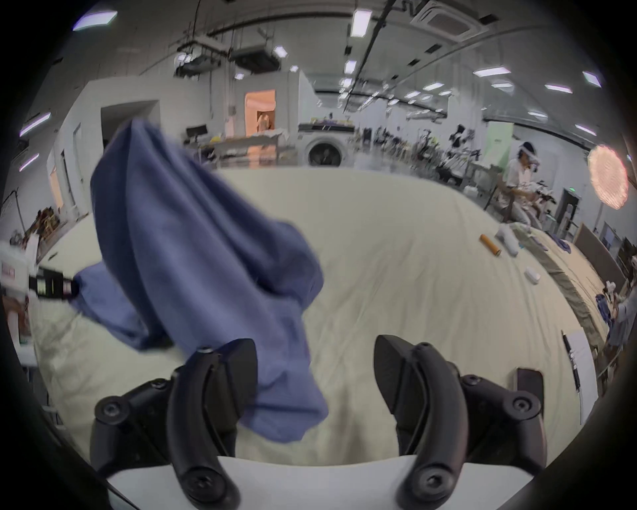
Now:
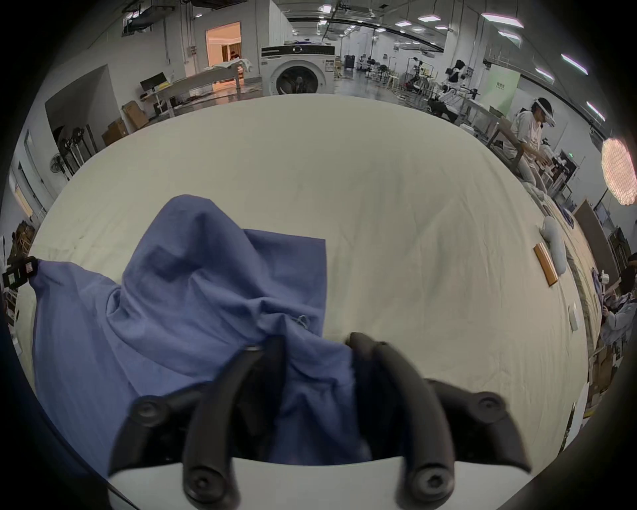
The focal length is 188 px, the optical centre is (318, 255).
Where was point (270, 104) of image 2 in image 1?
[317, 172]
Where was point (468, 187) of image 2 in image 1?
[428, 212]
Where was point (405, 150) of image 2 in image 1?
[393, 198]
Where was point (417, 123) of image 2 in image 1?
[408, 185]
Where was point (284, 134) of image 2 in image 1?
[332, 189]
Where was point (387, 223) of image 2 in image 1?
[379, 220]
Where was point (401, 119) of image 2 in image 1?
[397, 183]
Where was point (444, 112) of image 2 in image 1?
[451, 176]
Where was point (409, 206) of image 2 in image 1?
[390, 216]
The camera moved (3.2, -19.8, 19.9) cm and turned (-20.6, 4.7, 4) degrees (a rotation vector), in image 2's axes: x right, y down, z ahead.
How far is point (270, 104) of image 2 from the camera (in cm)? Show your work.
Match in image 1: (317, 172)
Lens distortion: too large to triangulate
Depth by eye ≈ 37.7 cm
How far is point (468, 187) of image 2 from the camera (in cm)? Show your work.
Match in image 1: (428, 212)
Lens distortion: too large to triangulate
Depth by eye ≈ 21.6 cm
